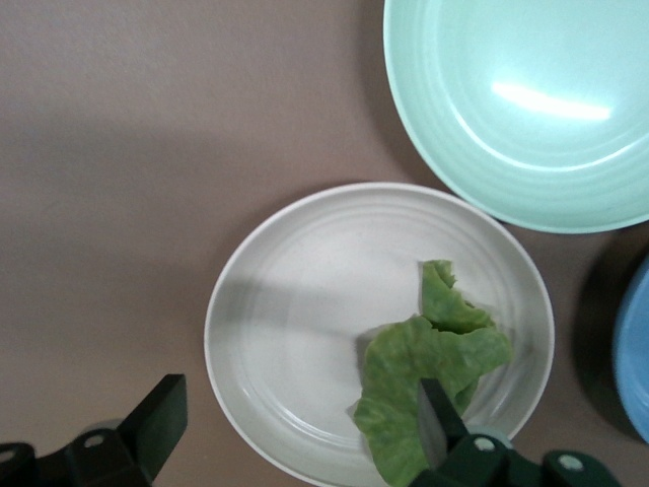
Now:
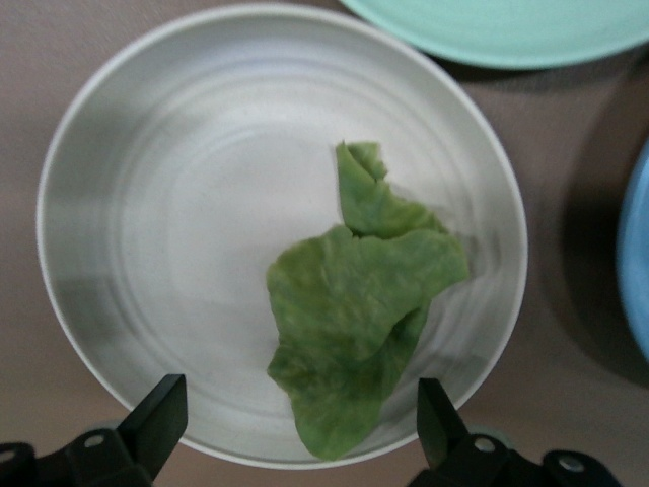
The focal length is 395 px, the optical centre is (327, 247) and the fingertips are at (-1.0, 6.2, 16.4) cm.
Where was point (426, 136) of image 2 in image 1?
[486, 261]
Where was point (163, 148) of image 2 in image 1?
[296, 254]
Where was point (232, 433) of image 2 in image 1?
[319, 464]
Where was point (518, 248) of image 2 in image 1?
[547, 340]
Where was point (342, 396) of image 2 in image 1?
[415, 440]
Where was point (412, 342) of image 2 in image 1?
[466, 402]
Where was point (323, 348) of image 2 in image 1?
[402, 404]
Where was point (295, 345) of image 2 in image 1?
[376, 399]
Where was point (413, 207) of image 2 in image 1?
[477, 311]
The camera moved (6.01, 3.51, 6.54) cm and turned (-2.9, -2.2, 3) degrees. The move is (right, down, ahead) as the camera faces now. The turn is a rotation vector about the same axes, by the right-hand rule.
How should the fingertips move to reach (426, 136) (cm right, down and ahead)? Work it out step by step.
Same point in image 1: (486, 261)
Lens distortion: small
With the camera's turn undone = (486, 261) rotated by (2.9, 2.2, -3) degrees = (504, 232)
Parallax in y = 232 - 136 = 96 px
Pixels from centre = 232 - 247 = -15 px
Depth = (focal length · move down - pixels from centre · move ahead) / parallax = (395 · 3.51 - (-15) · 6.54) / 96 = (1386.45 - (-98.1)) / 96 = 1484.55 / 96 = 15.5 cm
Right of the camera = (x - centre x) · depth / focal length = (426 - 327) · 15.5 / 395 = 3.9 cm
Down from the camera = (y - centre y) · depth / focal length = (136 - 247) · 15.5 / 395 = -4.4 cm
From the fingertips = (right, down, depth) - fingertips = (3.9, -4.4, 15.5) - (-1.0, 6.2, 16.4) = (4.9, -10.6, -0.9) cm
Between the fingers? no
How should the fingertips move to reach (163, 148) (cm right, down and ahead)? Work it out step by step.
Same point in image 1: (296, 254)
Lens distortion: small
With the camera's turn undone = (296, 254) rotated by (2.9, 2.2, -3) degrees = (311, 235)
Parallax in x = 311 - 163 = 148 px
Pixels from centre = 311 - 327 = -16 px
Depth = (focal length · move right - pixels from centre · move ahead) / parallax = (395 · 6.01 - (-16) · 6.54) / 148 = (2373.95 - (-104.64)) / 148 = 2478.59 / 148 = 16.7 cm
Right of the camera = (x - centre x) · depth / focal length = (163 - 327) · 16.7 / 395 = -6.9 cm
Down from the camera = (y - centre y) · depth / focal length = (148 - 247) · 16.7 / 395 = -4.2 cm
From the fingertips = (right, down, depth) - fingertips = (-6.9, -4.2, 16.7) - (-1.0, 6.2, 16.4) = (-5.9, -10.4, 0.3) cm
Between the fingers? no
